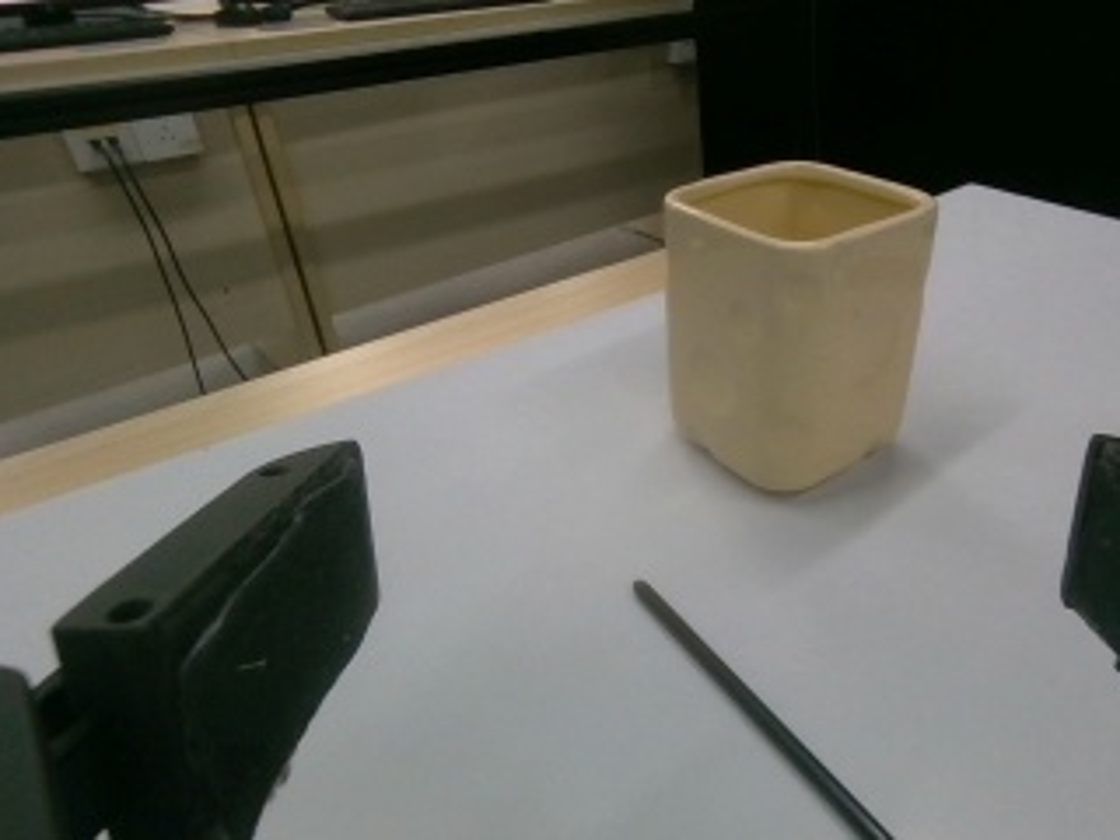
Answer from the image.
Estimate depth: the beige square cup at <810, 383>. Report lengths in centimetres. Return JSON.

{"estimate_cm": 27.1}

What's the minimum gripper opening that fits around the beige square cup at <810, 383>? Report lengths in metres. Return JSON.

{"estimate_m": 0.096}

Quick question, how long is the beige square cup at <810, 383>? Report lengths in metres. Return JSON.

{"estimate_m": 0.137}

